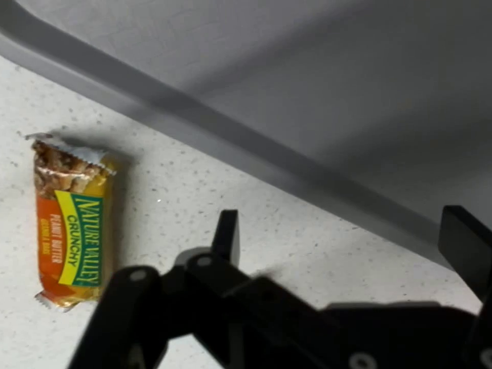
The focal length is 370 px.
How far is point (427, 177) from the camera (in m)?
0.236
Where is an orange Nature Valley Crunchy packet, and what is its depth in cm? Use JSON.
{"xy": [73, 168], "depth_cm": 19.8}
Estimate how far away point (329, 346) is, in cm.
7.3
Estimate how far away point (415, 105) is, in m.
0.213
